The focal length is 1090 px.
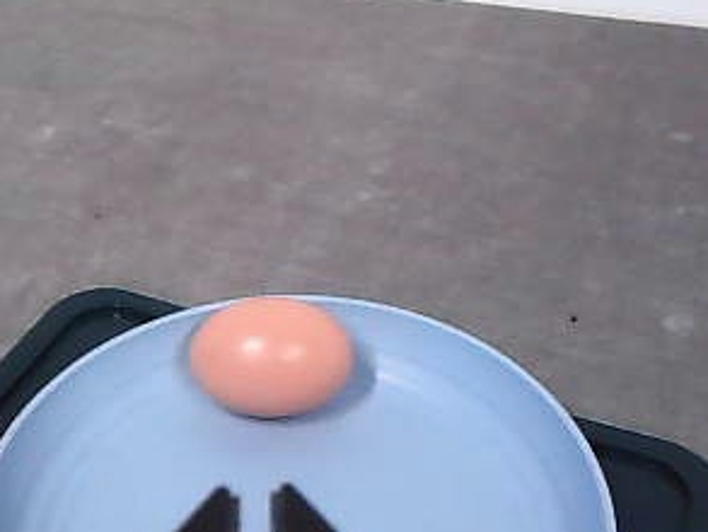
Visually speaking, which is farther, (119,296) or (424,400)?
(119,296)

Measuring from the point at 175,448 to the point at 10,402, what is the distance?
7.4cm

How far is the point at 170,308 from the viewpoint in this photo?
0.458 metres

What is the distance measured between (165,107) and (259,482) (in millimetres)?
290

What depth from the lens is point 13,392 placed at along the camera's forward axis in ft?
1.366

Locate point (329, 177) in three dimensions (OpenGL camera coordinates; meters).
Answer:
(-0.012, 0.044, -0.550)

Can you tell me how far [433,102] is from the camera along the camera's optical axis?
0.612 metres

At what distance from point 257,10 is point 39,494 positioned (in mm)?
425

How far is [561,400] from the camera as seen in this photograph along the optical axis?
16.86 inches

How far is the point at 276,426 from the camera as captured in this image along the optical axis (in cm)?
40.1

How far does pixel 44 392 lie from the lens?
37.9 cm

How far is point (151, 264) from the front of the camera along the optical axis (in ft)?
1.612

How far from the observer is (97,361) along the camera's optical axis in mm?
396

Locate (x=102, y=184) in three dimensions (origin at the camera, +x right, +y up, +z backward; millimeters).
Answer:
(-127, 41, -545)

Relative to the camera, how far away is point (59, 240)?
50.6 centimetres

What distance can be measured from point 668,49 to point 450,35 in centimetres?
12.6

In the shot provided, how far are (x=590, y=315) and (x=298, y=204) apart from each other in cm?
15.0

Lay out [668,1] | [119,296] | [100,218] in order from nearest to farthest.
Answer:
[119,296]
[100,218]
[668,1]

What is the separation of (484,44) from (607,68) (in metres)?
0.073

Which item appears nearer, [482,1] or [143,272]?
[143,272]

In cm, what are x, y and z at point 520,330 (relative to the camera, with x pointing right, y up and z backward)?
(6.8, -2.6, -45.9)

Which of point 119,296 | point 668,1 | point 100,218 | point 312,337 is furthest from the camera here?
point 668,1
